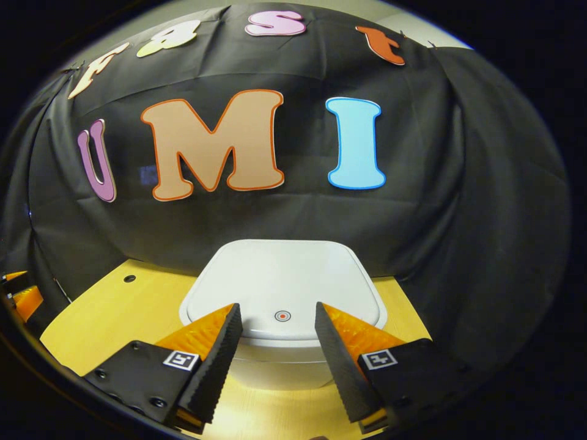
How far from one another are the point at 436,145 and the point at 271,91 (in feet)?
1.71

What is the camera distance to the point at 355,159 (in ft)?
1.54

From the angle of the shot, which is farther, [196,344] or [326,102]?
[326,102]

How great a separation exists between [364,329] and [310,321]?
0.06 m

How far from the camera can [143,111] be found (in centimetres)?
32.2

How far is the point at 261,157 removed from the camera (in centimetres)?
44.6

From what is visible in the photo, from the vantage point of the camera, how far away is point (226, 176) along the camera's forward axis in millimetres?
451

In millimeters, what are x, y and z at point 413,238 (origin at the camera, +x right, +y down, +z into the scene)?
(390, 62, 545)

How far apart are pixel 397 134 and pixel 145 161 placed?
705 millimetres

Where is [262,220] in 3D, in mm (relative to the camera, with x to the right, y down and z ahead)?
(-83, 1, 508)

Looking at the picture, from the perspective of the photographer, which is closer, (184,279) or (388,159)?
(388,159)

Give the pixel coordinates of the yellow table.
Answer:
(115, 311)

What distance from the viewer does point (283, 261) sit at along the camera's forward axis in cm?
25.0

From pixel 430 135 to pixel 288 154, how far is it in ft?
1.52

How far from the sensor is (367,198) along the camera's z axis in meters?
0.50

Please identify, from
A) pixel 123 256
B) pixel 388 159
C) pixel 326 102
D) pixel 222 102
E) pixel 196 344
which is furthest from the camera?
pixel 123 256

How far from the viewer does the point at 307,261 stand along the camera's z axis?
9.90 inches

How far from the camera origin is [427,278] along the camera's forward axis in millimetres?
616
